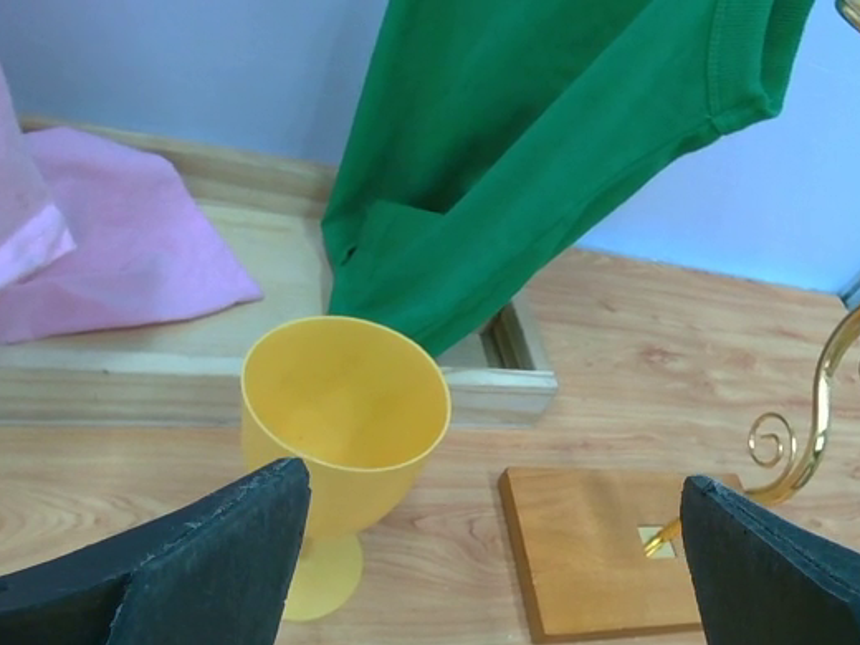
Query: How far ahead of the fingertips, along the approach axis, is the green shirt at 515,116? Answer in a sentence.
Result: For the fingertips to be even with the green shirt, the arm must advance 0.33 meters.
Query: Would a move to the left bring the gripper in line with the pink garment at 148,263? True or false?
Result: True
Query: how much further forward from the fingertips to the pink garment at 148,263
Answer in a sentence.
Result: The fingertips would come level with the pink garment at 148,263 after a forward move of 0.28 meters.
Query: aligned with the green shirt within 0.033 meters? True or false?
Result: False
